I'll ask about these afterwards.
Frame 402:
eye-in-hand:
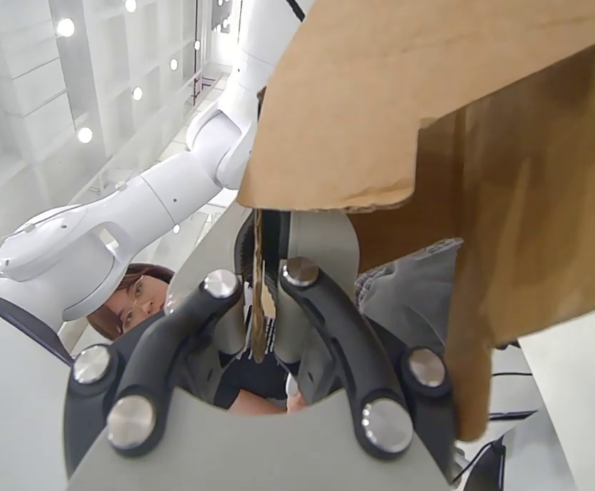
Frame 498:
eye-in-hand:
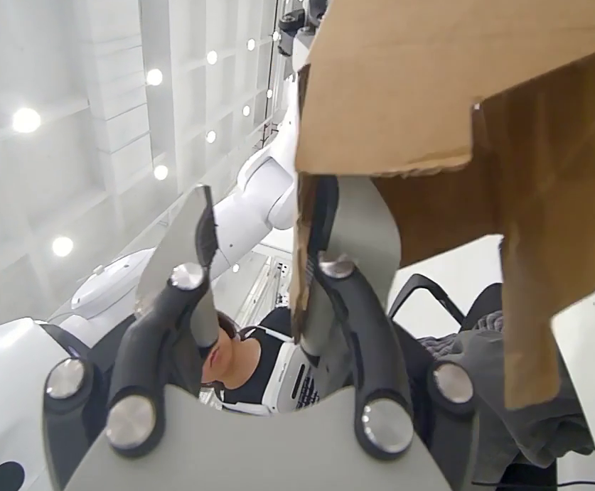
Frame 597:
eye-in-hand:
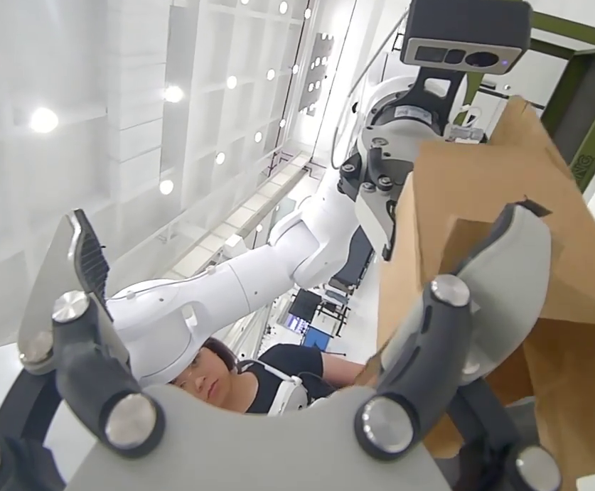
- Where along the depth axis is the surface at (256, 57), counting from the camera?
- 17.3 feet.
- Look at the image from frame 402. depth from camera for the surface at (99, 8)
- 11.8 feet.
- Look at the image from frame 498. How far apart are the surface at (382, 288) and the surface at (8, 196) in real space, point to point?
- 14.9 feet.
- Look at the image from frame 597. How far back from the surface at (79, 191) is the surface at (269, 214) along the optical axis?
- 8.9 feet.
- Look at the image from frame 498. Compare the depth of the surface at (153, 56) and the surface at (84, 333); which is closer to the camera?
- The surface at (84, 333).
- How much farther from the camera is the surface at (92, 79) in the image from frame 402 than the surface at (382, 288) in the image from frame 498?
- 12.3 feet.
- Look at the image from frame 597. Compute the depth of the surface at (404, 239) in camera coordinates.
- 0.6 feet.
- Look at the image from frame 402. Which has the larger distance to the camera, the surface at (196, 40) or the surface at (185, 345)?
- The surface at (196, 40).
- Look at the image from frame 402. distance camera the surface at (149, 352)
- 0.2 feet.
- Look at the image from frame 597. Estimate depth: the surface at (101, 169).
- 13.5 feet.
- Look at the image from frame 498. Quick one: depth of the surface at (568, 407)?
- 1.5 feet.
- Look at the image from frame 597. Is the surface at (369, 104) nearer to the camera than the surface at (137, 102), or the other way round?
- The surface at (369, 104).
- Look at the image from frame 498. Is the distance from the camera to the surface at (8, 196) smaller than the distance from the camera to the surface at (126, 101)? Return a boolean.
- True
